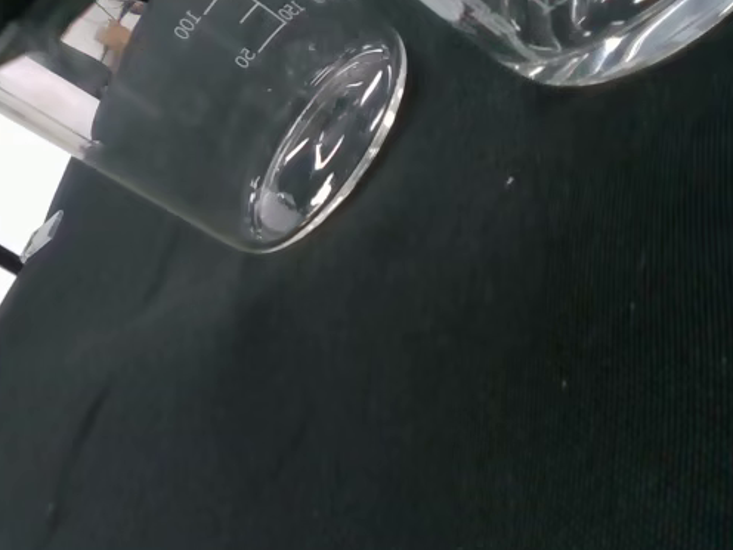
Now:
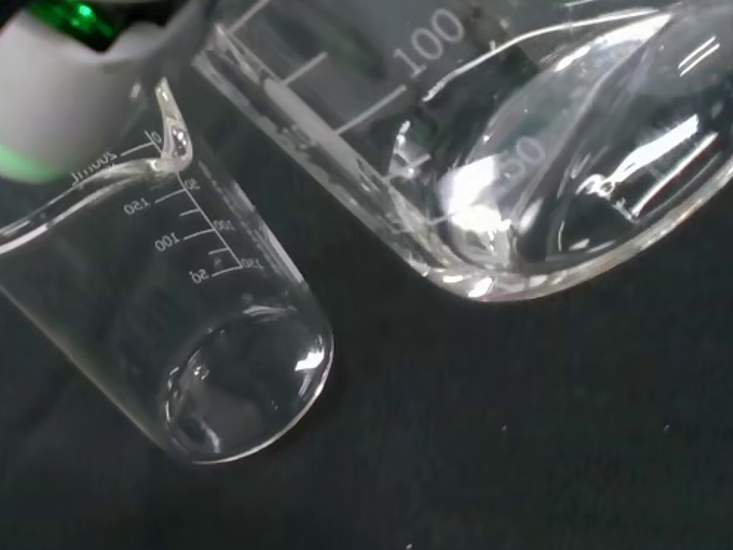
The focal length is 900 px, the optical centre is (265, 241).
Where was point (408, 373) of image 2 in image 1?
hidden
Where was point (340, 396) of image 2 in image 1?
[422, 93]
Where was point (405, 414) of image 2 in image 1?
[492, 64]
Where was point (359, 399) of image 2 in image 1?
[439, 84]
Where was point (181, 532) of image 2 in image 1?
[271, 321]
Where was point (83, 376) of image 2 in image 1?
[184, 238]
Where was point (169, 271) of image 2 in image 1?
[201, 56]
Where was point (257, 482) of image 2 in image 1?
[341, 229]
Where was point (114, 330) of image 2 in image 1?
[136, 120]
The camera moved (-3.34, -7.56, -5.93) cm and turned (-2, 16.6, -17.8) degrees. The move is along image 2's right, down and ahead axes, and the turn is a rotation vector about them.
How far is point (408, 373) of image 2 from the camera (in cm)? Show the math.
Same point in image 1: hidden, so can't triangulate
Depth by eye ≈ 23.9 cm
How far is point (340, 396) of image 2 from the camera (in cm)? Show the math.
Same point in image 1: (422, 93)
Lens distortion: small
Without the rotation = (422, 93) rotated by (2, -16.6, 17.8) degrees = (206, 78)
Parallax in y = 78 - 396 = -318 px
Pixels from centre = 78 - 241 = -163 px
Depth = (focal length * move down - pixels from centre * move ahead) / parallax = (900 * (-7.56) - (-163) * (-5.93)) / (-318) = (-6804 - 966.59) / (-318) = -7770.59 / (-318) = 24.4 cm
